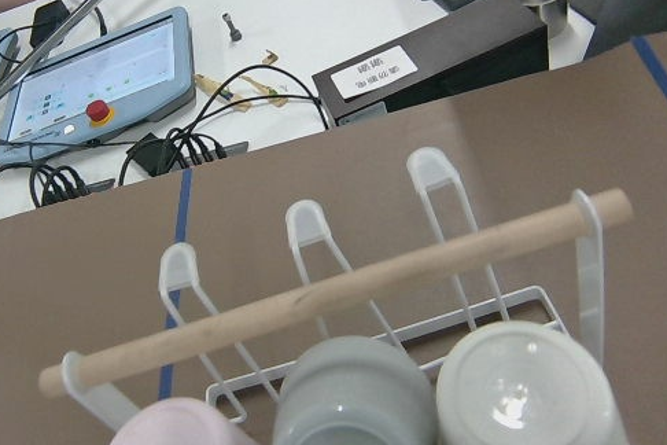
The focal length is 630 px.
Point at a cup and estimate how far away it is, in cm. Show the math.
Pixel: (529, 414)
Edge pixels: (437, 405), (614, 405)
Size in the image = 614 - 437 = 177 px
Actual size ≈ 5.6 cm
Depth = focal length · actual size / size in the image = 630 · 5.6 / 177 = 19.9 cm
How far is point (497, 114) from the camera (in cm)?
51.4
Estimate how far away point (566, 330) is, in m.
0.38
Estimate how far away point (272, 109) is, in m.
0.78
